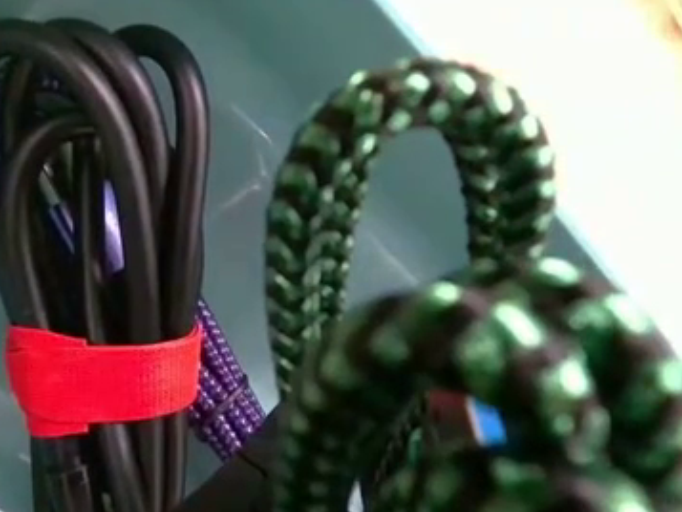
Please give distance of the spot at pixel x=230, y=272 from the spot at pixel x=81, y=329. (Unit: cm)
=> 4.7cm
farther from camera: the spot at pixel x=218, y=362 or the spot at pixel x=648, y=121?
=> the spot at pixel x=648, y=121
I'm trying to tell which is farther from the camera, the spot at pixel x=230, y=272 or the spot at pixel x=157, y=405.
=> the spot at pixel x=230, y=272
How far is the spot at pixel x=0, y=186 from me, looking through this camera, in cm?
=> 10.0cm
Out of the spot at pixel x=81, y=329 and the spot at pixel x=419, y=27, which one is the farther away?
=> the spot at pixel x=419, y=27
